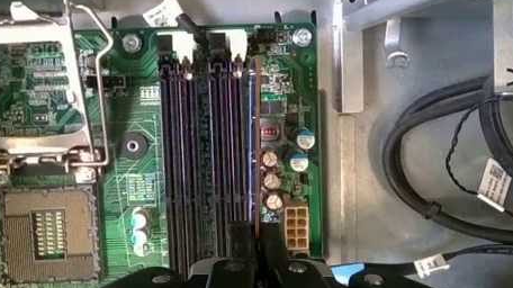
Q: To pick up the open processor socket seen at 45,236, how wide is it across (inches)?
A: I'd put it at 1.6 inches.
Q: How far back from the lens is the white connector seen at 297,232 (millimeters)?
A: Depth: 185 millimeters.
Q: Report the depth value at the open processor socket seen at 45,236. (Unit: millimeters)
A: 190 millimeters.
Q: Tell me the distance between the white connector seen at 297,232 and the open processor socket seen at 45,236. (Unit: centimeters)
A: Close to 10.7 centimeters.
